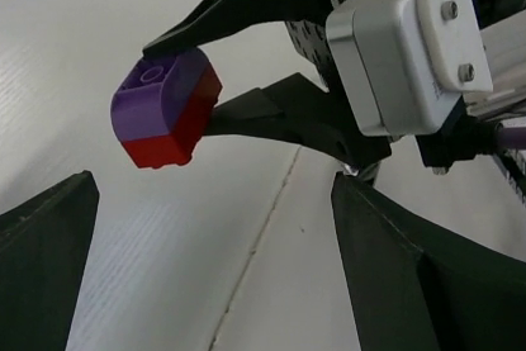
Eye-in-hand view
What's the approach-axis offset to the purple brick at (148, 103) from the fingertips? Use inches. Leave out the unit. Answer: 3
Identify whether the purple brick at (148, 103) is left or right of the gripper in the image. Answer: left
